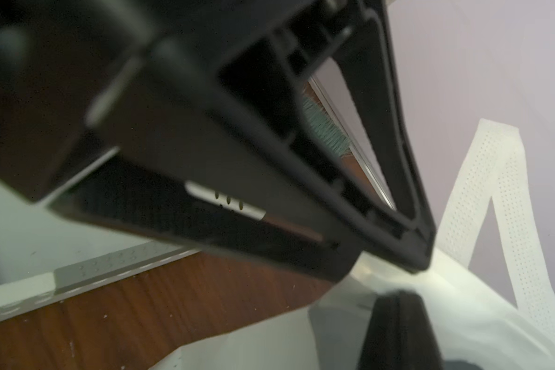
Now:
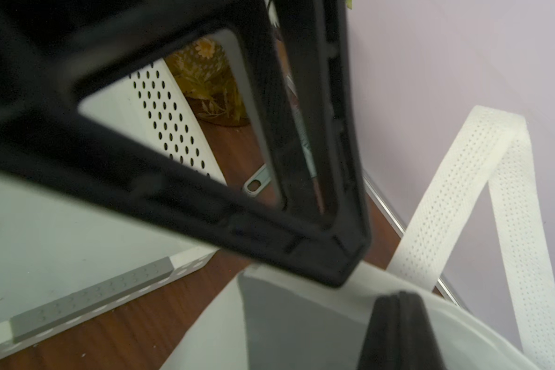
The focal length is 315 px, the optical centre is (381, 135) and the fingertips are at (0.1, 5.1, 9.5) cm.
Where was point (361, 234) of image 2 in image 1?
[429, 225]
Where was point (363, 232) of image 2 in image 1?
[430, 224]
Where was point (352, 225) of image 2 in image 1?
[423, 219]
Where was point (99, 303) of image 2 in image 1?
[125, 268]
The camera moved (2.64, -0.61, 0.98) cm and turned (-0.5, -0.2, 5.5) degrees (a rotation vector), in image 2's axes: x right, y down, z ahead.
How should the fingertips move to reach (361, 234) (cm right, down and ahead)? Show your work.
Match in image 1: (429, 225)
Lens distortion: small
Corrected for the turn = (429, 225) rotated by (0.5, 0.2, -5.5) degrees = (438, 217)
Parallax in x = 438 − 361 = 77 px
Pixels from centre = 438 − 381 = 57 px
Depth = (focal length × move right − pixels from centre × move ahead) ÷ parallax = (315 × 2.64 − 57 × 0.98) ÷ 77 = (831.6 − 55.86) ÷ 77 = 775.74 ÷ 77 = 10.1 cm
Right of the camera ≈ -0.7 cm
Down from the camera ≈ 2.9 cm
Offset = (right, down, depth) − fingertips = (-0.7, 2.9, 10.1) − (0.1, 5.1, 9.5) = (-0.8, -2.2, 0.6) cm
Between the fingers? maybe
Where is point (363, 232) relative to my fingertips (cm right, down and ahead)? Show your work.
Match in image 1: (430, 224)
Lens distortion: small
Corrected for the turn = (430, 224) rotated by (0.5, 0.2, -5.5) degrees = (439, 216)
Parallax in x = 439 − 363 = 76 px
Pixels from centre = 439 − 381 = 58 px
Depth = (focal length × move right − pixels from centre × move ahead) ÷ parallax = (315 × 2.64 − 58 × 0.98) ÷ 76 = (831.6 − 56.84) ÷ 76 = 774.76 ÷ 76 = 10.2 cm
Right of the camera ≈ -0.6 cm
Down from the camera ≈ 2.9 cm
Offset = (right, down, depth) − fingertips = (-0.6, 2.9, 10.2) − (0.1, 5.1, 9.5) = (-0.7, -2.2, 0.7) cm
Between the fingers? no
